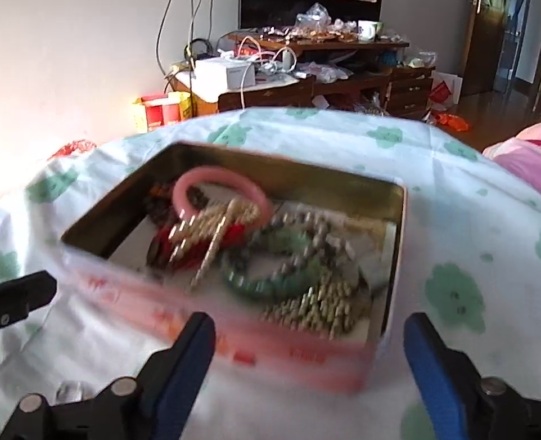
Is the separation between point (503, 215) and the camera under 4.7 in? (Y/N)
N
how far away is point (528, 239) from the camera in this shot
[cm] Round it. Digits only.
24
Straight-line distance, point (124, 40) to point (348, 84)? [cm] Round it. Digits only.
103
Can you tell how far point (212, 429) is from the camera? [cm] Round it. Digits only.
14
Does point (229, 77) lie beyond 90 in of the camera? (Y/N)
N
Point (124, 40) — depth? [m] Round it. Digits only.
1.23
